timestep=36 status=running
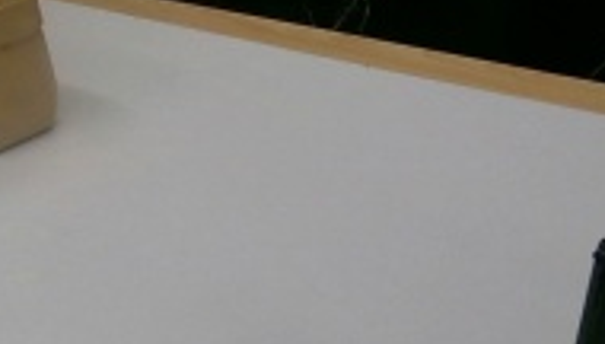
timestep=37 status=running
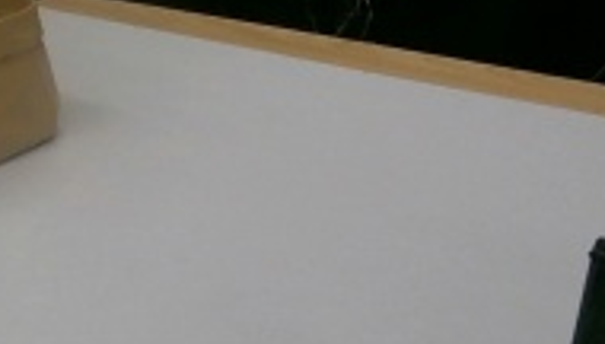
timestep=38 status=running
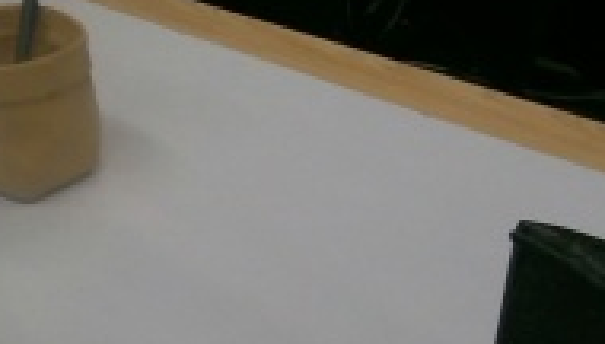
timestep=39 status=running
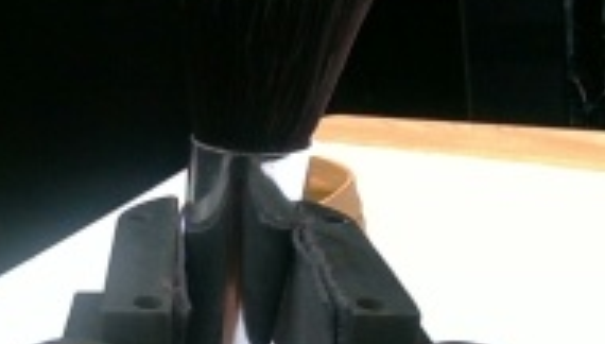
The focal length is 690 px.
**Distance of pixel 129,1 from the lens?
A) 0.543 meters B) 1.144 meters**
B

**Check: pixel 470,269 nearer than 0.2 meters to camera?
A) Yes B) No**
B

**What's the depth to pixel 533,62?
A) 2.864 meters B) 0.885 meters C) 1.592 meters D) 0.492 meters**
C

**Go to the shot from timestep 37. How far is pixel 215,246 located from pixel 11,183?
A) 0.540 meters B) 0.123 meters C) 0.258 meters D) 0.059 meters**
B

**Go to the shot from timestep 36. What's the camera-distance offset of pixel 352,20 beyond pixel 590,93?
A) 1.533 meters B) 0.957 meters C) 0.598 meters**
A

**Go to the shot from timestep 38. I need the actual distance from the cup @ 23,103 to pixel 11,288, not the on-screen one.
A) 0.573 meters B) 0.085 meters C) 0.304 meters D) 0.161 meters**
B

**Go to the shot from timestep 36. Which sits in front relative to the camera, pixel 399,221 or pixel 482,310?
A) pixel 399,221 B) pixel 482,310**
B

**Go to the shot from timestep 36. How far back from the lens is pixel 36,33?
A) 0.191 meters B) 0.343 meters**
B

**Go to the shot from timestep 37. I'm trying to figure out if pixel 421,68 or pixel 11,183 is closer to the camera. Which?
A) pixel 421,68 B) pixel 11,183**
B

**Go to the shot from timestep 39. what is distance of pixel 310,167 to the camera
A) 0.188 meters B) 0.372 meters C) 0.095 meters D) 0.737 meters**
B

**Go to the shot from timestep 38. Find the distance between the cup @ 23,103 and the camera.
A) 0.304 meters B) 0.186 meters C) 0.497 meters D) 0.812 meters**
A

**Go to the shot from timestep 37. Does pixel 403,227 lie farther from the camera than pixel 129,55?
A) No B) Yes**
A

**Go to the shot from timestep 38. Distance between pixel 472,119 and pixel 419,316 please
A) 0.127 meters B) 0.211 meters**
B

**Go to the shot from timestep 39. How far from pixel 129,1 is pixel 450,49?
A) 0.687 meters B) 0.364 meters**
A

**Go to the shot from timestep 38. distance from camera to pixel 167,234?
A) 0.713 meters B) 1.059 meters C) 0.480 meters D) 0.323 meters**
D

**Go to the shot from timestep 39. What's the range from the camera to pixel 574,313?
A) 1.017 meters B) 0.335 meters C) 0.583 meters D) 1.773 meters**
B

